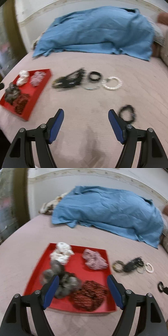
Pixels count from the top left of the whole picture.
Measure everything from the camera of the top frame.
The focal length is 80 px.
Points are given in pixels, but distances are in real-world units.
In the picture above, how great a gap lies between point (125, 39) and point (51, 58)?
52.4 centimetres

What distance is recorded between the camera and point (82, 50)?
1.667 feet

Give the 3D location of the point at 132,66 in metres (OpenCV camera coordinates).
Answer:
(0.245, -0.094, 0.341)

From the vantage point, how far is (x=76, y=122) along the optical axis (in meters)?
0.19

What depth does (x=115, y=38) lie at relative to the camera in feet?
1.40

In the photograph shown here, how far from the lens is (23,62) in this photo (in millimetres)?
592

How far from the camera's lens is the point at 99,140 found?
146 millimetres

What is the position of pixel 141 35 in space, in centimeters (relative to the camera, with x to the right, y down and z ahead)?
(39.6, -35.0, 36.1)

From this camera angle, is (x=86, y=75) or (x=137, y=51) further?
(x=137, y=51)

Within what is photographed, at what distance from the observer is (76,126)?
0.587ft

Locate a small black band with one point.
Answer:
[127,113]

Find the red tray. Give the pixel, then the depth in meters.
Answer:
(38, 89), 0.255 meters

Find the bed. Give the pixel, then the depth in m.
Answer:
(87, 98), 0.242 m

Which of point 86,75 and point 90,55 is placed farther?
point 90,55

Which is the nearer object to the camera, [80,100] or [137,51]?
[80,100]

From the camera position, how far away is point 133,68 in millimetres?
326

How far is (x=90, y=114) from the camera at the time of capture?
7.90 inches

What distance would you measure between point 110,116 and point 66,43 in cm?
59.1

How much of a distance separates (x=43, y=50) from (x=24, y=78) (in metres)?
0.40

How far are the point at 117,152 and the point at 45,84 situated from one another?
0.34m
